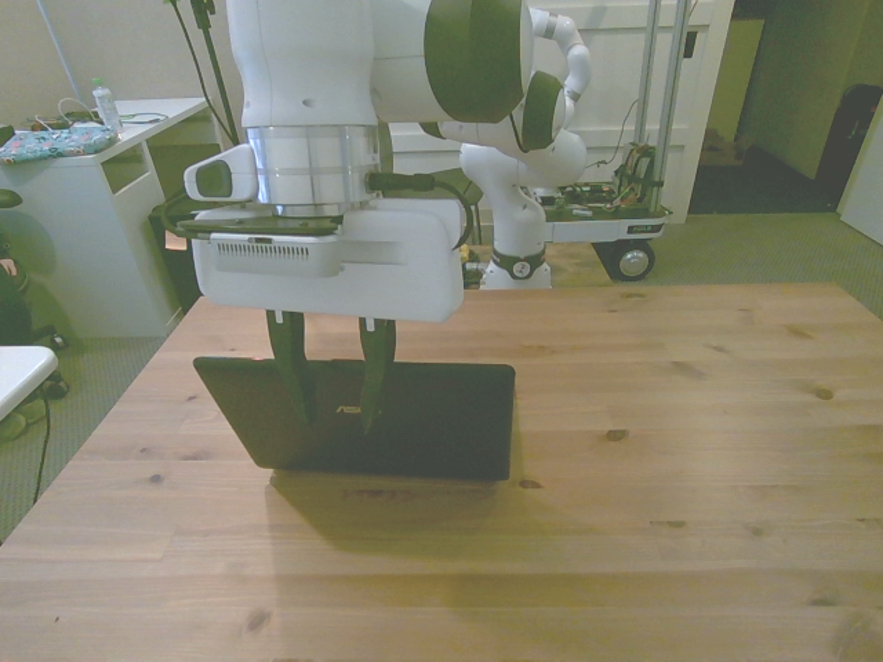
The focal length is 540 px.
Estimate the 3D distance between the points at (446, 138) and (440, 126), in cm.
3.1
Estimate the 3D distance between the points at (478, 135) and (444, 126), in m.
0.049
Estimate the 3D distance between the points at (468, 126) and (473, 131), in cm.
1.1
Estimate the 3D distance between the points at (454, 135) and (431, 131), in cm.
3.5
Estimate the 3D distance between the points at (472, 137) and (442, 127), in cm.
4.5
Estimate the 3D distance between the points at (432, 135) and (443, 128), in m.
0.028
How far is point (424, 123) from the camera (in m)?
0.768
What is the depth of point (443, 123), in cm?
75.6
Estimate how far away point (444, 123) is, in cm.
75.5
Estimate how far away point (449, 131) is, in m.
0.766
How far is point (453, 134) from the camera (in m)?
0.769
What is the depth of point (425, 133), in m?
0.788
